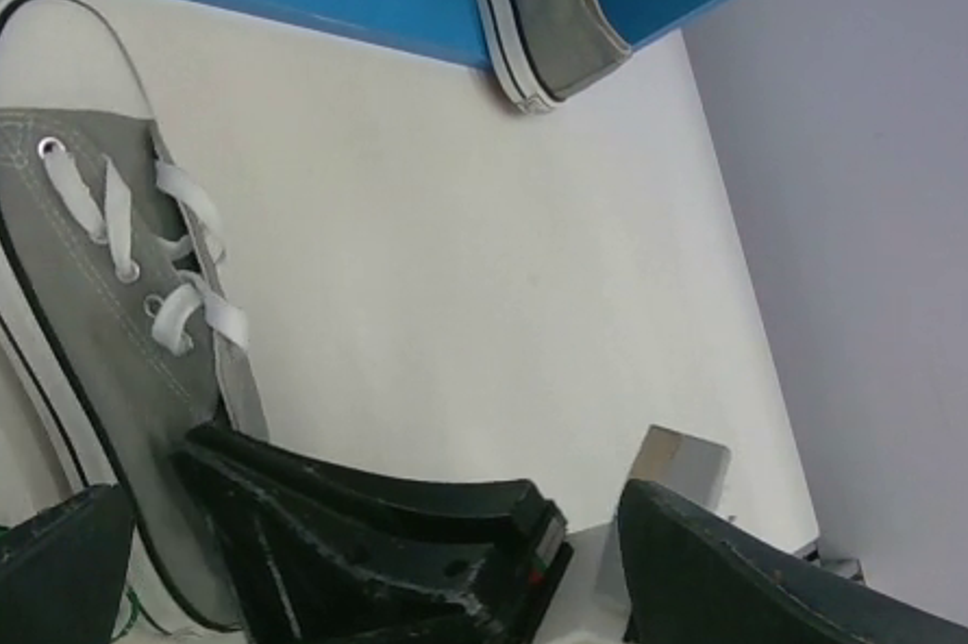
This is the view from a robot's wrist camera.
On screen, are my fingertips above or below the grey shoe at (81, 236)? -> In the 2D image, the fingertips are below the grey shoe at (81, 236).
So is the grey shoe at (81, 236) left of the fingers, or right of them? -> Left, no doubt.
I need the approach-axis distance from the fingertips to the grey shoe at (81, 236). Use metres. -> Estimated 0.152 metres.
